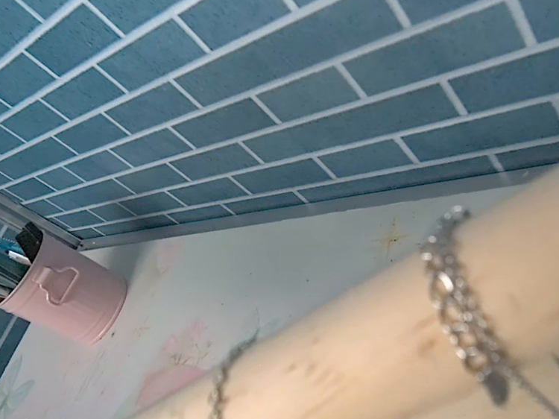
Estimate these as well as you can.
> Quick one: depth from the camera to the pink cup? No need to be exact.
roughly 585 mm
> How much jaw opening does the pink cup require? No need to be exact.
roughly 113 mm
